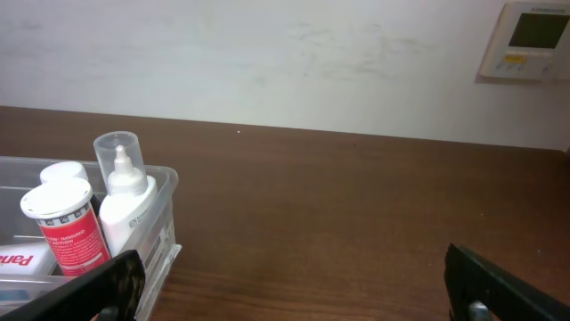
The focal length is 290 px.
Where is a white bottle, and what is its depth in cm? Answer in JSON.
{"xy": [131, 187], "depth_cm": 23.0}
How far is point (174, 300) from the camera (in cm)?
26.4
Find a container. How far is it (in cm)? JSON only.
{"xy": [151, 240], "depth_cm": 23.0}
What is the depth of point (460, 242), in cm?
34.9
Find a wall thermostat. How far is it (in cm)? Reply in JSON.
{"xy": [527, 54], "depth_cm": 51.4}
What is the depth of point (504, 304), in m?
0.063
